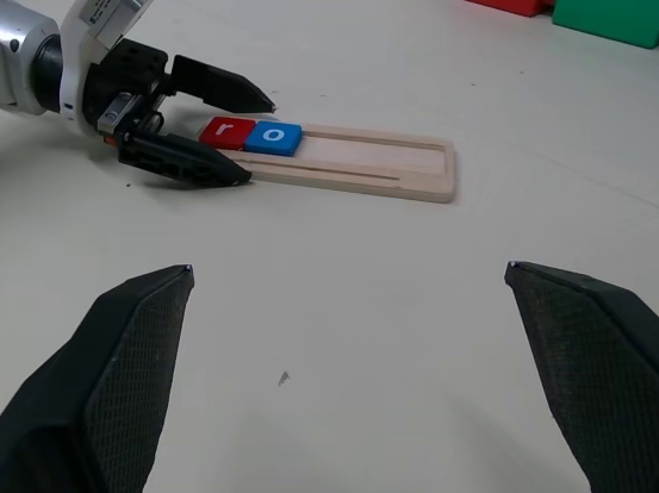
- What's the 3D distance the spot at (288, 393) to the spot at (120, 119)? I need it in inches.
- 7.1 inches
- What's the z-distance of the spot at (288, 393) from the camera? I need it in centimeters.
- 17.6 centimeters
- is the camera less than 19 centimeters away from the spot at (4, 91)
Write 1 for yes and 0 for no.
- 0
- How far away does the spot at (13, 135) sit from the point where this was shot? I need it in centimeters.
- 31.2 centimeters
